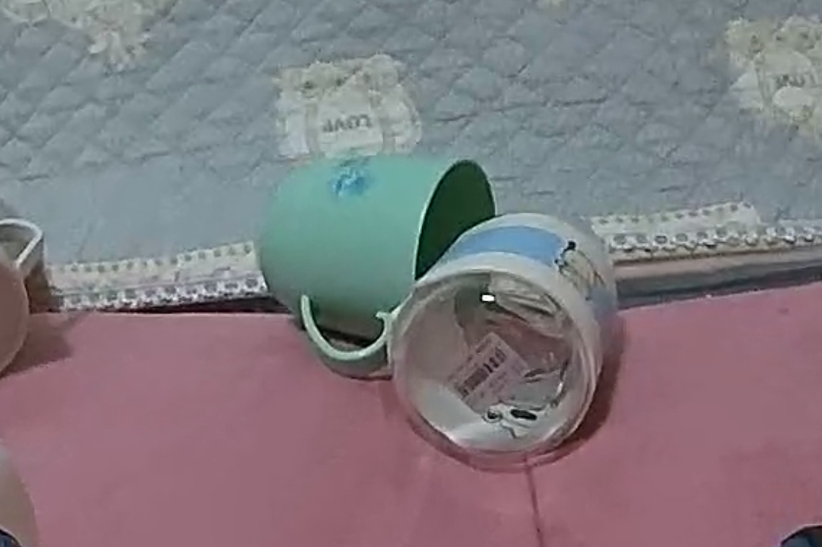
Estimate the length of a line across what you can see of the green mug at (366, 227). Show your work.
True span: about 9.2 cm
Opposite edges: (299, 322), (417, 156)
Apparent span = sqrt((417 - 299)^2 + (322 - 156)^2) = 204 px
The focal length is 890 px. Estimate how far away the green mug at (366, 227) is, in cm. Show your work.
Distance from the camera = focal length * true span / apparent span = 890 * 9.2 / 204 = 40.1 cm
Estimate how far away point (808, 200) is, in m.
0.510
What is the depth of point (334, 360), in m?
0.379
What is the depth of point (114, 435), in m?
0.323
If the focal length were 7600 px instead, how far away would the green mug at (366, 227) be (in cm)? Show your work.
Distance from the camera = focal length * true span / apparent span = 7600 * 9.2 / 204 = 342.7 cm
